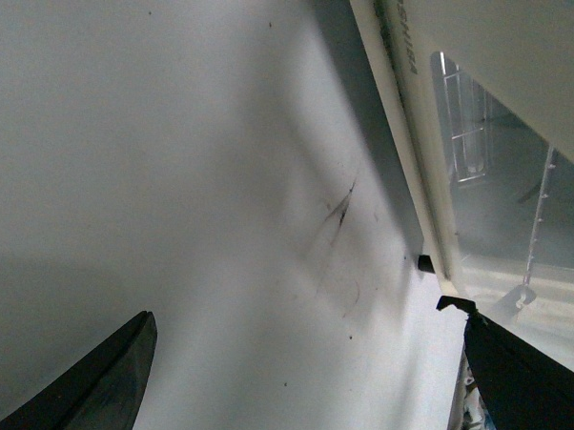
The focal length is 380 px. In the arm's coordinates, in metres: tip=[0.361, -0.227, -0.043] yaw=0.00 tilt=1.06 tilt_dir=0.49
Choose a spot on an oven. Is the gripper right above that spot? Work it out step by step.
Oven: pixel (414, 162)
Where the gripper would land: (195, 292)
Offset right in the picture ≈ 0.120 m
Offset up in the picture ≈ 0.050 m
Picture right, in the arm's axes = (cos(yaw), sin(yaw)) = (cos(0.00), sin(0.00)) = (1.000, 0.000)
Picture up, in the arm's axes = (-sin(yaw), cos(yaw)) = (0.000, 1.000)
Move = offset right × picture right + offset up × picture up = 0.120 × (1.000, 0.000) + 0.050 × (0.000, 1.000) = (0.120, 0.050) m
Target = tip + move = (0.361, -0.227) + (0.120, 0.050) = (0.481, -0.177) m
Length of the move = √(0.120² + 0.050²) = 0.130 m
Lined up (within 0.02 m)? 0.130 ≥ 0.02, so no
